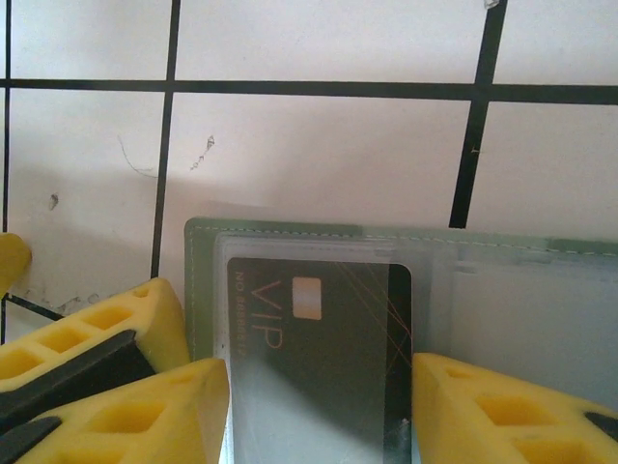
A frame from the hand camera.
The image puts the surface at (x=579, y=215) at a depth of 8.3 cm.
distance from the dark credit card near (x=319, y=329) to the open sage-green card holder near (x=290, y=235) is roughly 2.7 cm
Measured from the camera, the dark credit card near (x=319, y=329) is 10.2 cm away.
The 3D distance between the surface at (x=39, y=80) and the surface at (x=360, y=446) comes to 18.9 cm.
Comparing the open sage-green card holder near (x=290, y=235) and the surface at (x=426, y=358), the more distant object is the open sage-green card holder near (x=290, y=235).
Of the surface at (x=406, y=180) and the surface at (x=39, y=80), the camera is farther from the surface at (x=39, y=80).
